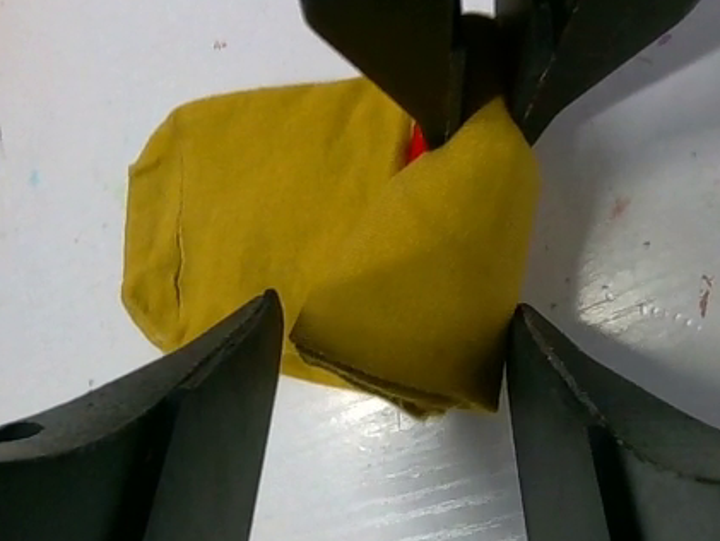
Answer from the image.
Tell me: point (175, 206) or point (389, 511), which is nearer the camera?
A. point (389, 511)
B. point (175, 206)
A.
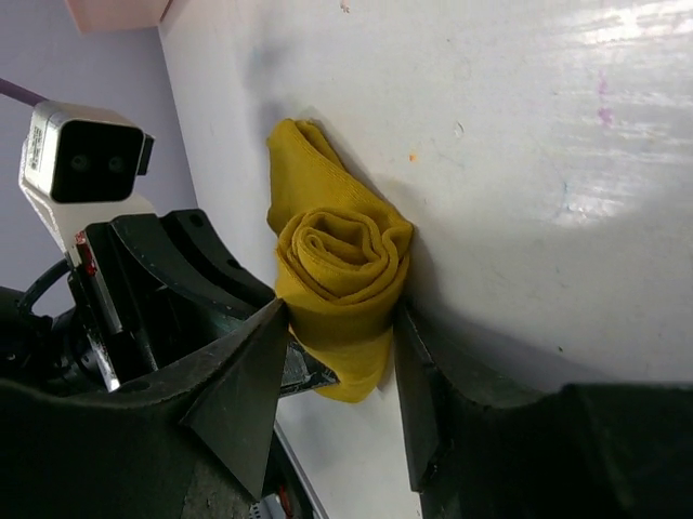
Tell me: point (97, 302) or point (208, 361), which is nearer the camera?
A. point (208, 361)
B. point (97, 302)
A.
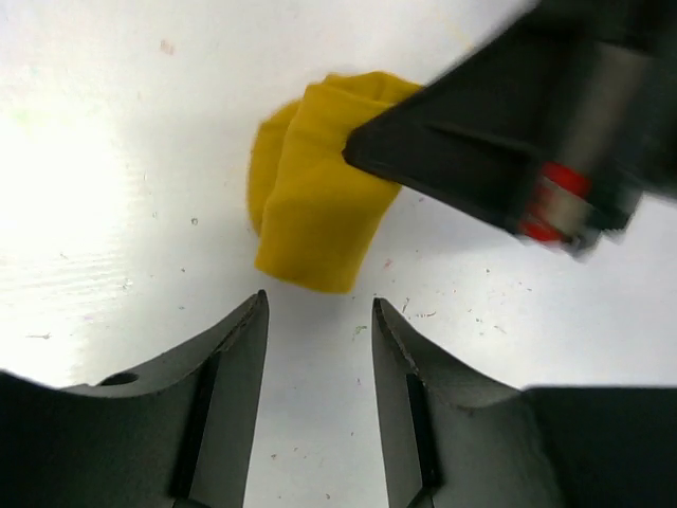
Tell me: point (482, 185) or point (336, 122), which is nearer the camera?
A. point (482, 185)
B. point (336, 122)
A.
